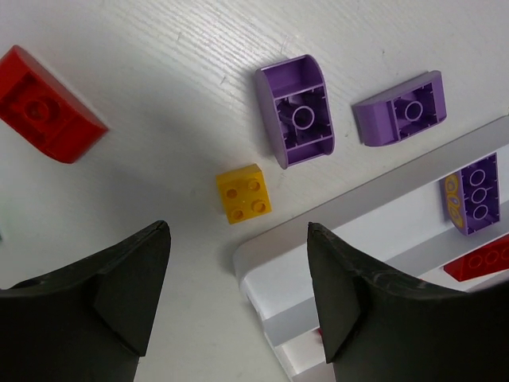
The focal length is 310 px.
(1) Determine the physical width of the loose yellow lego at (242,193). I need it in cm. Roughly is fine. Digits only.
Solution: 3
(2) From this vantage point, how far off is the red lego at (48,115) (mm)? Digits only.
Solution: 173
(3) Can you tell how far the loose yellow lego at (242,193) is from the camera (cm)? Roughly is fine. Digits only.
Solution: 21
